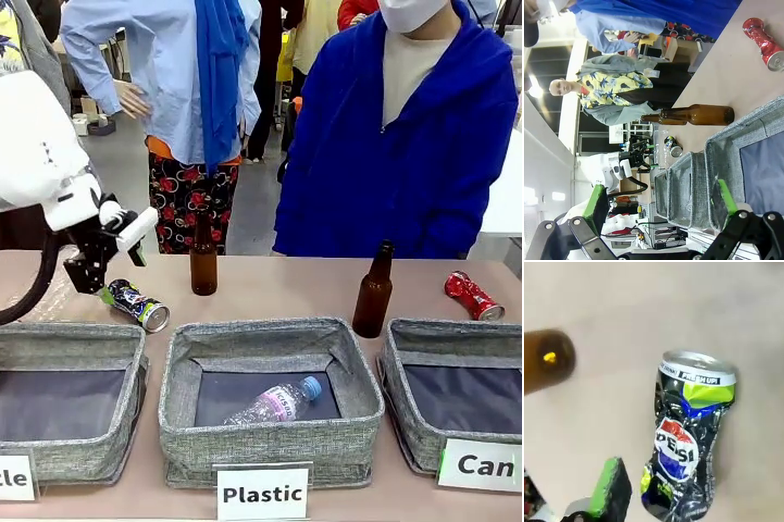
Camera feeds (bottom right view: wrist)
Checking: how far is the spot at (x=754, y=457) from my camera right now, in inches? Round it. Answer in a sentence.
The distance between the lens and the spot at (x=754, y=457) is 10 in.

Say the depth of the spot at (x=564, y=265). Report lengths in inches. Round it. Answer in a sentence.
The image puts the spot at (x=564, y=265) at a depth of 11 in.

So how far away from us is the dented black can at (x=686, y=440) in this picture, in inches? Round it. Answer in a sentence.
From the viewpoint of this photo, the dented black can at (x=686, y=440) is 8 in away.

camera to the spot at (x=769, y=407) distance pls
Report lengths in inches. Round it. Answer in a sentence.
Seen from the camera, the spot at (x=769, y=407) lies at a depth of 9 in.

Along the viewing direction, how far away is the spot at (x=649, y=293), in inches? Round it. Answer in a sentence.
The range from the camera to the spot at (x=649, y=293) is 10 in.

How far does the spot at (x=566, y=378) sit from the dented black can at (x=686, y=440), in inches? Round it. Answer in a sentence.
In the real scene, the dented black can at (x=686, y=440) and the spot at (x=566, y=378) are separated by 6 in, point to point.

